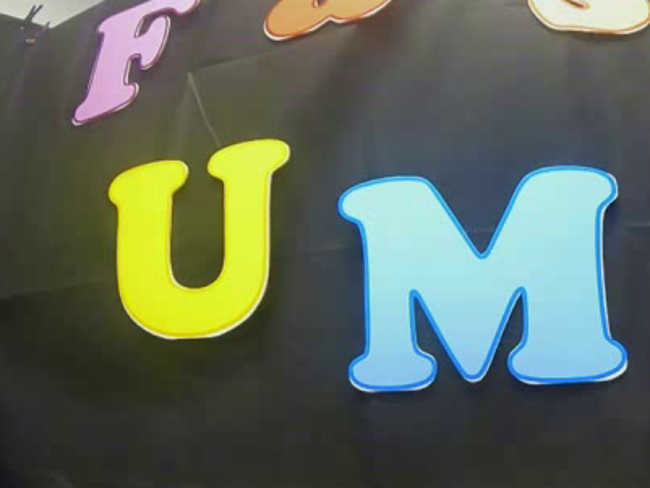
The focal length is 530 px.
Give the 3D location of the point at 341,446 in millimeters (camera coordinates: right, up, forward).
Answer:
(11, -291, 627)

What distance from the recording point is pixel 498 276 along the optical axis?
598 millimetres

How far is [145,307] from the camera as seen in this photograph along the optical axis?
772mm

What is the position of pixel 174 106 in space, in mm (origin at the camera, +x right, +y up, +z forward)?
(-269, 272, 843)

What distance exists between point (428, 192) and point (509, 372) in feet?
0.904

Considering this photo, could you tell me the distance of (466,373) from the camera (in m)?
0.584

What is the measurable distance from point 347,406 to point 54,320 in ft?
1.898

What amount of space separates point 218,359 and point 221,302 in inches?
3.49

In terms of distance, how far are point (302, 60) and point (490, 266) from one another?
1.549ft

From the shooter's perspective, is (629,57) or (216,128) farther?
(216,128)

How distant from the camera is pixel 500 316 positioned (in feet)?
1.920

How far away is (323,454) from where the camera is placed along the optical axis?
24.95 inches

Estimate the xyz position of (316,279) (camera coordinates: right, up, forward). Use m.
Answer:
(-0.011, -0.052, 0.686)

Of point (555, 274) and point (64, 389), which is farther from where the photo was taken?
point (64, 389)

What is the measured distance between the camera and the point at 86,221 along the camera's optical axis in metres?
0.851

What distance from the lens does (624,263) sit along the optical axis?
0.548 meters

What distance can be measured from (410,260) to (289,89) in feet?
1.195

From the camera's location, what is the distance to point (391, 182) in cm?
67.8

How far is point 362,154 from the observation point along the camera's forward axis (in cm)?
70.6

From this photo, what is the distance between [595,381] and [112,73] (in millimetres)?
1026
